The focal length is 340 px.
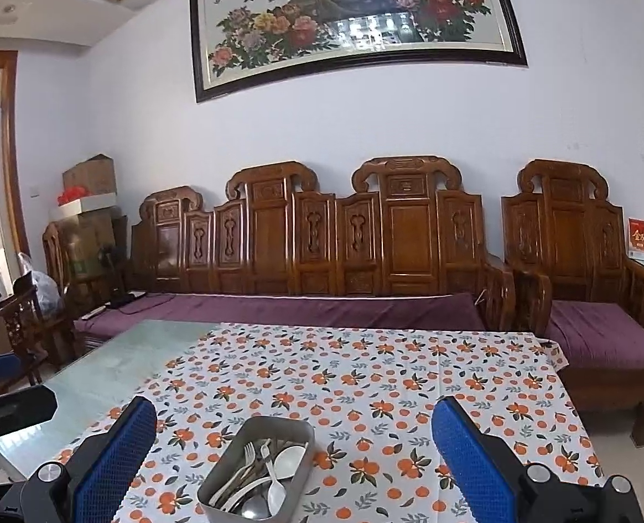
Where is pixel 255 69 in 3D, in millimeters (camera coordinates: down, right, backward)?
(-1079, -340, -1652)

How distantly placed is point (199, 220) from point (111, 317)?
753 mm

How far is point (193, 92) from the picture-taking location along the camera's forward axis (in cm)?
180.2

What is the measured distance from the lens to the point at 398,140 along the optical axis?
5.130 ft

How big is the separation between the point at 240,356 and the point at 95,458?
0.827 m

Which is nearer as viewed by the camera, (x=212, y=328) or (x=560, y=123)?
(x=212, y=328)

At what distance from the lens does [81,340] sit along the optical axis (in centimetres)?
153.3

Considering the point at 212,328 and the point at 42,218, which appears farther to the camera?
the point at 42,218

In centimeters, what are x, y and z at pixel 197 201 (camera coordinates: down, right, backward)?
(-36.9, -72.6, -190.2)

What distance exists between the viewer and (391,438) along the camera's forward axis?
520 millimetres

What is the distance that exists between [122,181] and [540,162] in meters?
2.571

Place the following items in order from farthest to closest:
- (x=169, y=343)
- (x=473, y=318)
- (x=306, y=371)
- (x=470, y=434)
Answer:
(x=473, y=318) → (x=169, y=343) → (x=306, y=371) → (x=470, y=434)

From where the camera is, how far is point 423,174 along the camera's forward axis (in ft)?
5.007

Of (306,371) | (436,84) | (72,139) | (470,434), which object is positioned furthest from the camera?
(72,139)

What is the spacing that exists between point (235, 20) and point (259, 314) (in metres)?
1.693

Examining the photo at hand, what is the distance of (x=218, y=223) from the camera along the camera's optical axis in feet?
6.114

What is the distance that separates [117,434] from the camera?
81 mm

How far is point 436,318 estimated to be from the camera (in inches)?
49.51

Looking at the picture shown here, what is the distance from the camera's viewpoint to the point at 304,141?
5.570 feet

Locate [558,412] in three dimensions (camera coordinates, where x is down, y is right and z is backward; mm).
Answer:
(272, 473, -500)

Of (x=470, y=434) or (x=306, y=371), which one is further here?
(x=306, y=371)

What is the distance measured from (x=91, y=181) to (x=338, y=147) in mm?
1665

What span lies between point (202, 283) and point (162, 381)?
3.907 feet
